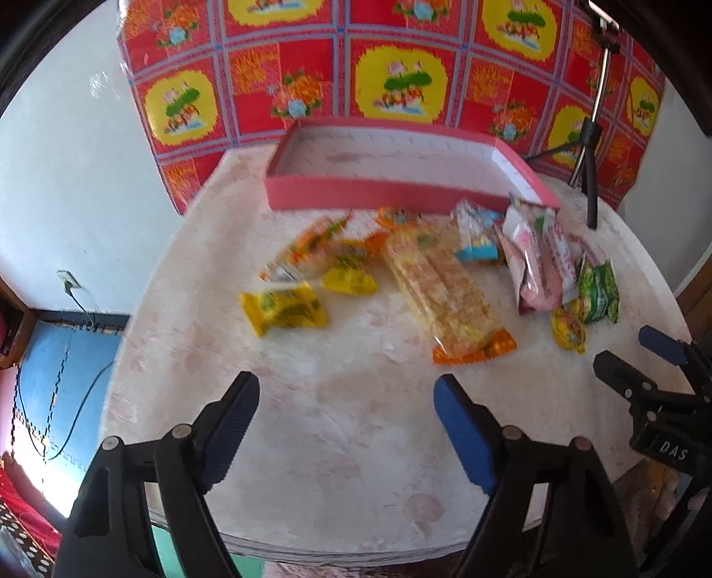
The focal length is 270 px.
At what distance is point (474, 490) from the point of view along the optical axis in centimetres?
10.1

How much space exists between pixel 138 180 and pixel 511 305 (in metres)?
0.541

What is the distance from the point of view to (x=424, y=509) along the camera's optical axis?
9.7 cm

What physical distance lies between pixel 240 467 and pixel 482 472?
0.348 ft

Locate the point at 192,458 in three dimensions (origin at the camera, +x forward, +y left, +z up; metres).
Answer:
(0.060, 0.044, -0.045)

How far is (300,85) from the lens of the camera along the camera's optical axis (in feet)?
0.821

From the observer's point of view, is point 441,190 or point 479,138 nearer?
point 441,190

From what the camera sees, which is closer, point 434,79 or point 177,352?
point 177,352

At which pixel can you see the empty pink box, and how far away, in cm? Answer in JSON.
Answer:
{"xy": [401, 156], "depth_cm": 28.1}

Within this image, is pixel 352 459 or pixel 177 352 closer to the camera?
pixel 352 459

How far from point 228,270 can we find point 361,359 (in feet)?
0.360

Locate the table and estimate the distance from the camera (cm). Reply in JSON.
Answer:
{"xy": [347, 445], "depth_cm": 11.7}

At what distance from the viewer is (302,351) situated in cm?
14.6

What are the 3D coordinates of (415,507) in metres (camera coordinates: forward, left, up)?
(0.098, -0.033, -0.096)

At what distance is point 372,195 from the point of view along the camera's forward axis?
0.201 m

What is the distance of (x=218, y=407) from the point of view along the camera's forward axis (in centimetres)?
8.0

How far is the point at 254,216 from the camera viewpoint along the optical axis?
0.214 metres

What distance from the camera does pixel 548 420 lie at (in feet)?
0.386
